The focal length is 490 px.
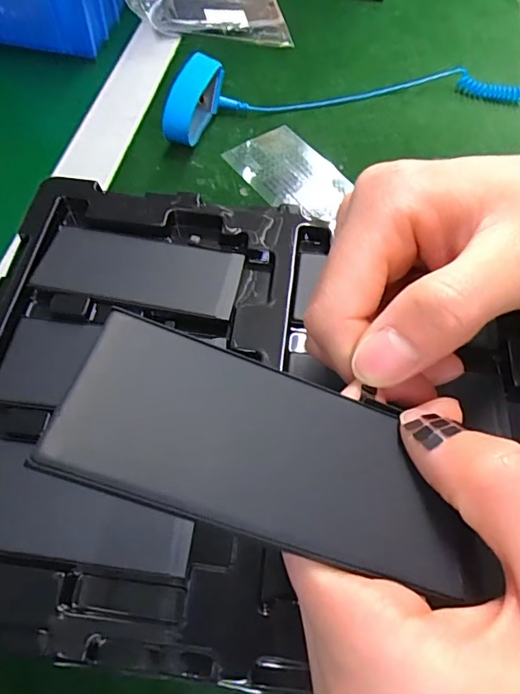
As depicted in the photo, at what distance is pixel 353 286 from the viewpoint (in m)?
0.141

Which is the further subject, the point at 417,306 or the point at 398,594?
the point at 417,306

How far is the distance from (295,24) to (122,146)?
204 millimetres

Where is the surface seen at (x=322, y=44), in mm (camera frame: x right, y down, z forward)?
(54, -261, 423)

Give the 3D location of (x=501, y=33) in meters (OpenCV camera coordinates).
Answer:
(0.221, -0.286, 0.447)

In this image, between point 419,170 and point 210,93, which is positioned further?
point 210,93

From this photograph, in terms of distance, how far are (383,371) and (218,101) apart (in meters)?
0.304

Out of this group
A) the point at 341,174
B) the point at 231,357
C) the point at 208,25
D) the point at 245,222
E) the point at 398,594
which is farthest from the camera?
the point at 208,25

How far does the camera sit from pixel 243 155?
1.152 ft

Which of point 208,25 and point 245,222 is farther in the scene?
point 208,25

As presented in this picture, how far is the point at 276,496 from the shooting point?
4.23 inches

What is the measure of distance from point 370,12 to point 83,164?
0.317 meters

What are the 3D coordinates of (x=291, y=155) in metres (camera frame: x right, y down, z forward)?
(0.023, -0.139, 0.357)

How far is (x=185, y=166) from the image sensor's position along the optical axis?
0.342 meters

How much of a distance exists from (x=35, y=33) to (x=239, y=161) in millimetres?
205

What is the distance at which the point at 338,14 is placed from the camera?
0.446 meters

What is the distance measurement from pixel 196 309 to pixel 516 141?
12.08 inches

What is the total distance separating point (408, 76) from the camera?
0.410 m

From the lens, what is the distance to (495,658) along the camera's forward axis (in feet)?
0.296

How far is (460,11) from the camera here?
46.2cm

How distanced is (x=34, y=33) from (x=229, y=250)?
290 mm

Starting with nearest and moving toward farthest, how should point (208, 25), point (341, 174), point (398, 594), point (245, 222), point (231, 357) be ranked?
1. point (398, 594)
2. point (231, 357)
3. point (245, 222)
4. point (341, 174)
5. point (208, 25)

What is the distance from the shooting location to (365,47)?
426 millimetres
